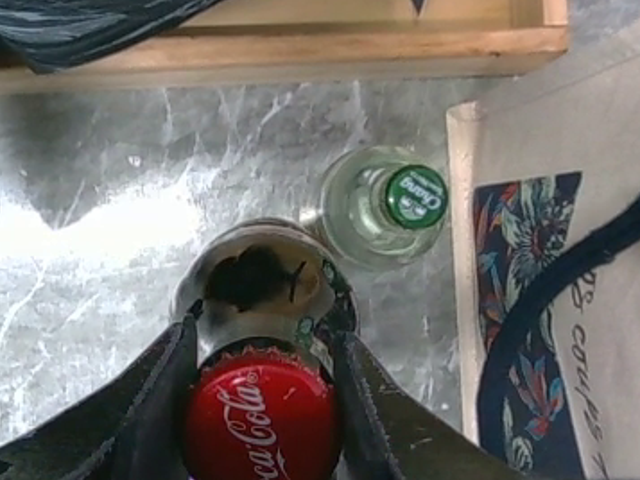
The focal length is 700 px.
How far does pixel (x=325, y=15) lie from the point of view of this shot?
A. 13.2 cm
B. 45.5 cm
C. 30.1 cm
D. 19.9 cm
B
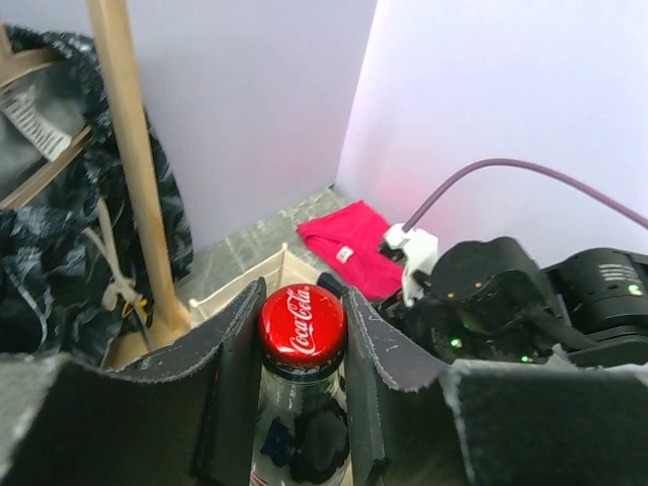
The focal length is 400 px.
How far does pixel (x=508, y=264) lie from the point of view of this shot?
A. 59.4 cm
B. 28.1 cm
B
